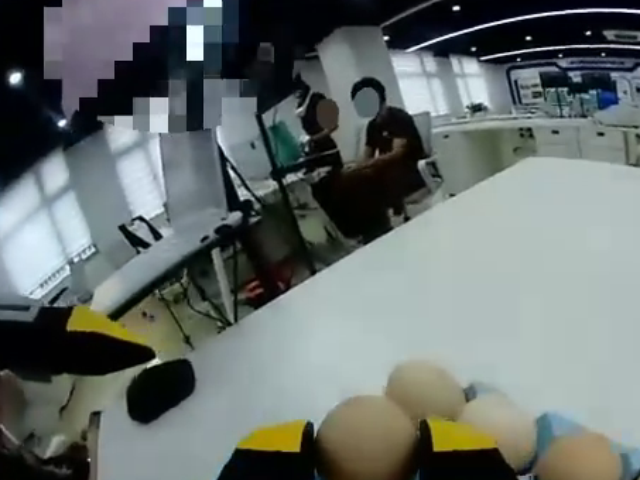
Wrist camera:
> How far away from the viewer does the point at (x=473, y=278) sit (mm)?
285 mm
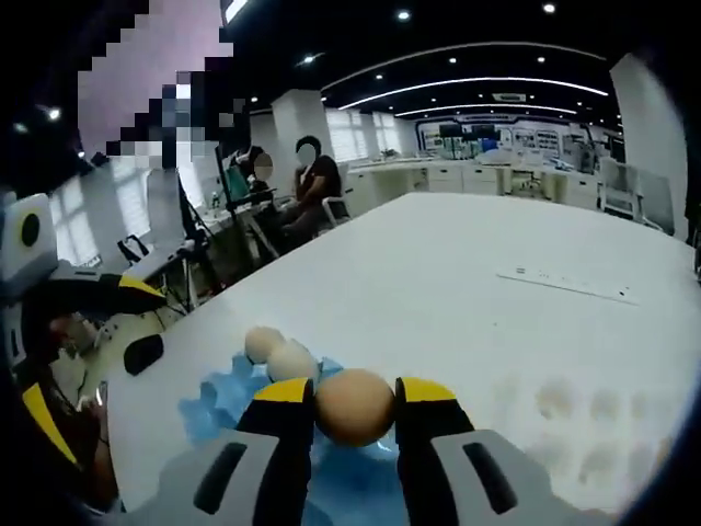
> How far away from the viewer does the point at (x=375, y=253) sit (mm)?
458 mm
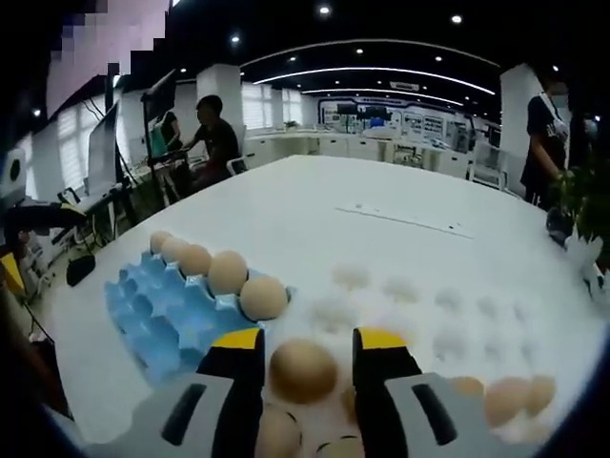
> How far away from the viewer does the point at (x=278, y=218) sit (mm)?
373 mm
